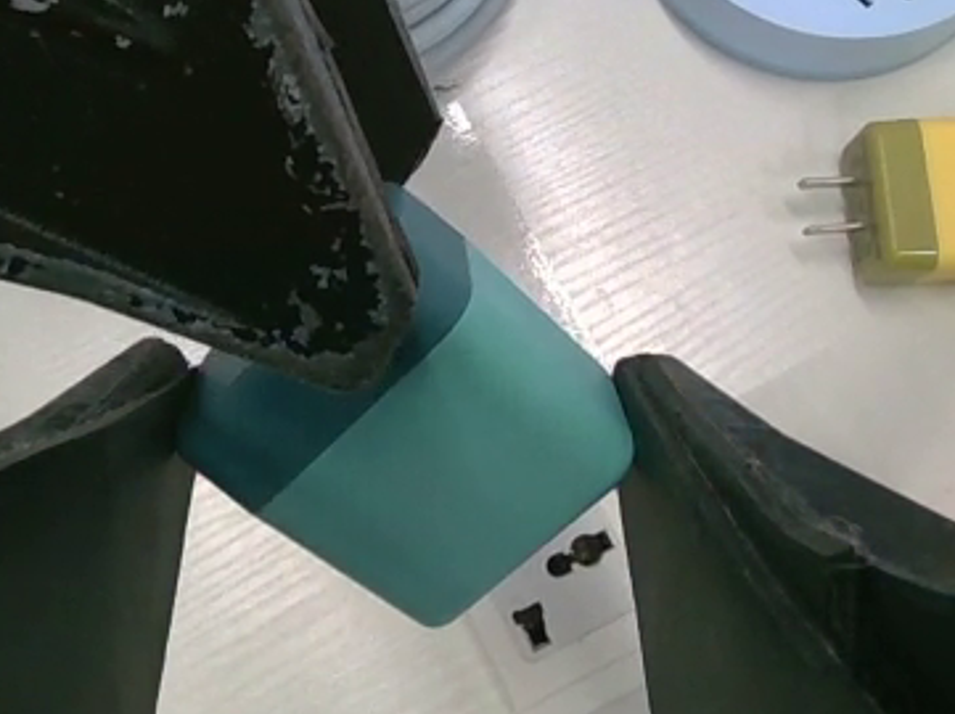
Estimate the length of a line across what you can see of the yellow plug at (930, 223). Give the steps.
Actual span ≈ 4.2 cm
Edges: (922, 121), (935, 282)
Apparent span = sqrt((935 - 922)^2 + (282 - 121)^2) = 162 px
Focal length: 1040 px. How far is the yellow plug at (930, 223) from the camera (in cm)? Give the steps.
Distance from the camera = focal length * actual span / apparent span = 1040 * 4.2 / 162 = 27.0 cm
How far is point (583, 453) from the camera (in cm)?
12.9
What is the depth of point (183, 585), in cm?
28.8
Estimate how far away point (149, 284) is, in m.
0.09
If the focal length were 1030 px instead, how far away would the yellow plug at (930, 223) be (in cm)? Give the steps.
Distance from the camera = focal length * actual span / apparent span = 1030 * 4.2 / 162 = 26.7 cm
